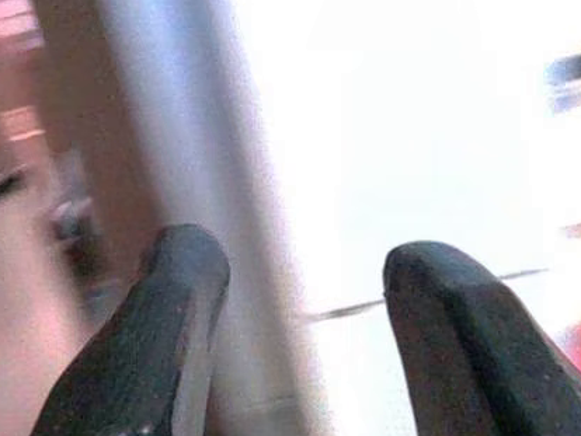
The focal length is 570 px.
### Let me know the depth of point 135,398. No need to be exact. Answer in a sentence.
It's about 6 cm away.

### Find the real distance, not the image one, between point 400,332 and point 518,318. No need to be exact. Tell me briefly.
Roughly 3 cm.

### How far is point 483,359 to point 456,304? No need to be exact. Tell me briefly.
Best guess: 1 cm.

